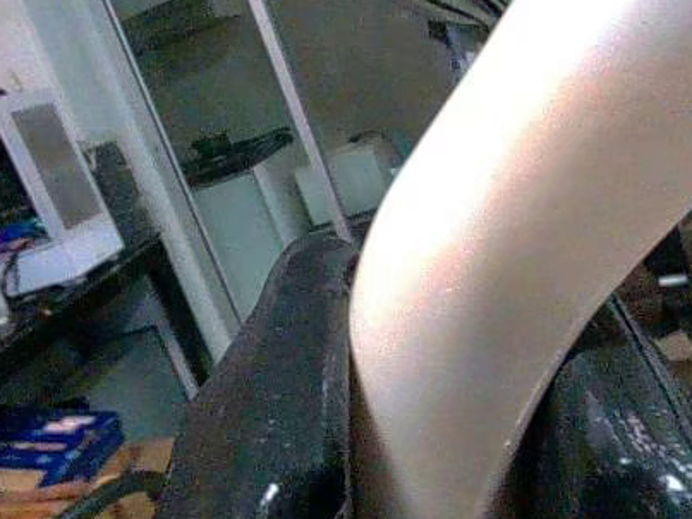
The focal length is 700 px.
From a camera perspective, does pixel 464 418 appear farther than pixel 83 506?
No

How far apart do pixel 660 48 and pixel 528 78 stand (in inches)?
0.43

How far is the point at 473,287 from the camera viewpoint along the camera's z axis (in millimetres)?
61

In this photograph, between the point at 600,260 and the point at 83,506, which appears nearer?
the point at 600,260

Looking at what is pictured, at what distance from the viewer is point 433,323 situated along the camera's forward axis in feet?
0.208

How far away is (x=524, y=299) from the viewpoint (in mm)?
61

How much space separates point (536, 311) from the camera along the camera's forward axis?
6.2cm

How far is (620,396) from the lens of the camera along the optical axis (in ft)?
0.201

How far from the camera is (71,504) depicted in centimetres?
105.1

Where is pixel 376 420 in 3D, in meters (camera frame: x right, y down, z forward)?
(0.003, 0.015, 0.069)

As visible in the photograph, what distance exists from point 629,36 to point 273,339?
0.135 ft

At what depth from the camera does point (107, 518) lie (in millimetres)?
1062

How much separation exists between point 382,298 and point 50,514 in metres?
1.122

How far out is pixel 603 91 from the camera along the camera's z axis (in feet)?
0.186

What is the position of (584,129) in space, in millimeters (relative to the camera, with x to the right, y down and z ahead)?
(20, -11, 57)

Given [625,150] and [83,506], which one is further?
[83,506]

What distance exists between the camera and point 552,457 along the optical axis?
65mm

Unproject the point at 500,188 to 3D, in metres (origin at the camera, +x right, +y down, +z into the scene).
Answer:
(0.013, -0.006, 0.060)

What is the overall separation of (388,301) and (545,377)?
1.6cm
